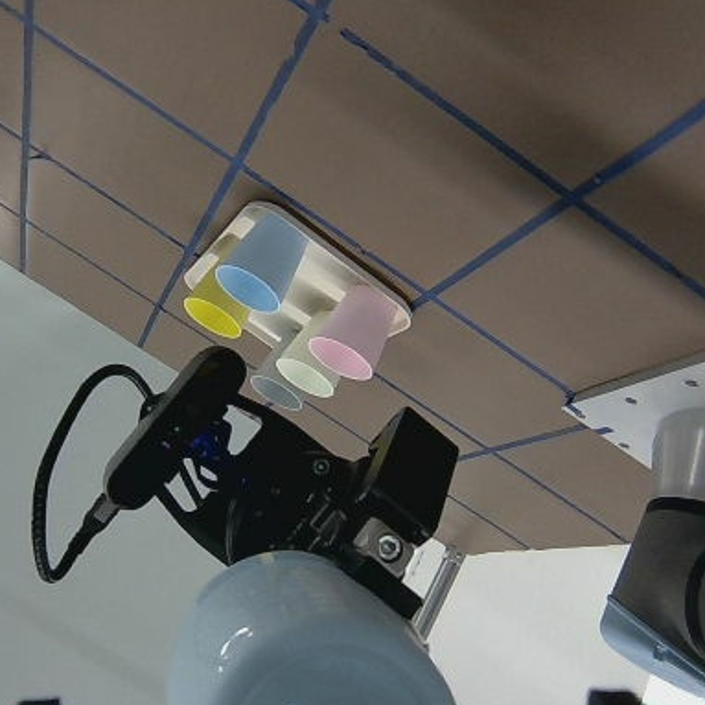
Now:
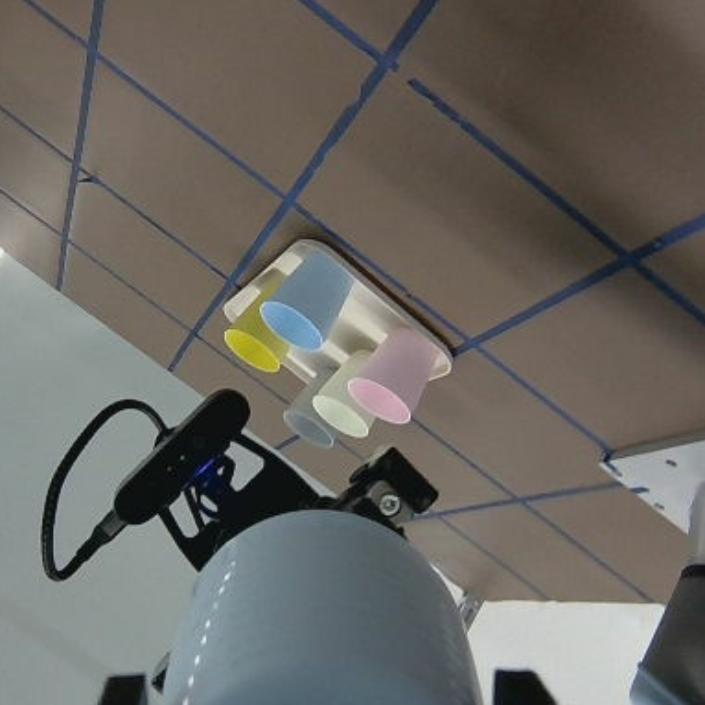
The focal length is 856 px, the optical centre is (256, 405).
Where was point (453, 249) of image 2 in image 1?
[401, 201]
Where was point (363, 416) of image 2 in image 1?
[328, 376]
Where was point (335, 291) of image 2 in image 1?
[290, 252]
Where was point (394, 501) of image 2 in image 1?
moved
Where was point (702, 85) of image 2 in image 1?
[623, 15]
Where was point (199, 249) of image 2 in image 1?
[155, 219]
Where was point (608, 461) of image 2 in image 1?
[571, 404]
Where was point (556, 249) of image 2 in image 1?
[500, 193]
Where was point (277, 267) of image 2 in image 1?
[231, 232]
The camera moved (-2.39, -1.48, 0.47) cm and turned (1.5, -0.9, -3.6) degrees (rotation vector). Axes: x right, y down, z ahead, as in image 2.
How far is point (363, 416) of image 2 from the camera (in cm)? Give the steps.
In image 1: (328, 376)
Lens distortion: small
Corrected for the turn = (328, 376) rotated by (-1.5, 0.9, 3.6) degrees = (342, 403)
Shift in x = 342 - 363 = -21 px
Pixels from centre = 342 - 256 = 86 px
Depth = (focal length * move right - pixels from centre * move ahead) / shift = (856 * (-2.39) - 86 * 0.47) / (-21) = (-2045.84 - 40.42) / (-21) = -2086.26 / (-21) = 99.3 cm
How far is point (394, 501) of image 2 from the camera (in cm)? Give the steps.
In image 1: it moved, so can't triangulate
Depth ~ 35.5 cm
